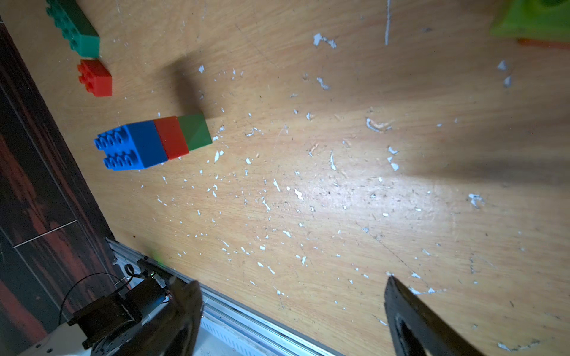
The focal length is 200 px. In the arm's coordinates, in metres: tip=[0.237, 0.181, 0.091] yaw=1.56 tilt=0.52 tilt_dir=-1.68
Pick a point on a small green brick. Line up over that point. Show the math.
Small green brick: pixel (78, 31)
Spot straight below the gripper: (341, 204)
Error right in the picture: about -0.333 m
Error up in the picture: about 0.137 m
Picture right, in the arm's axes = (cos(yaw), sin(yaw)) = (cos(1.56), sin(1.56)) = (0.011, 1.000)
Picture up, in the arm's axes = (-sin(yaw), cos(yaw)) = (-1.000, 0.011)
Move = error right * picture right + error up * picture up = -0.333 * (0.011, 1.000) + 0.137 * (-1.000, 0.011) = (-0.141, -0.331) m
New position = tip + move = (0.237, 0.181) + (-0.141, -0.331) = (0.096, -0.150) m
Distance to move = sqrt((-0.141)^2 + (-0.331)^2) = 0.360 m
Lined up already (within 0.02 m)? 0.360 >= 0.02, so no
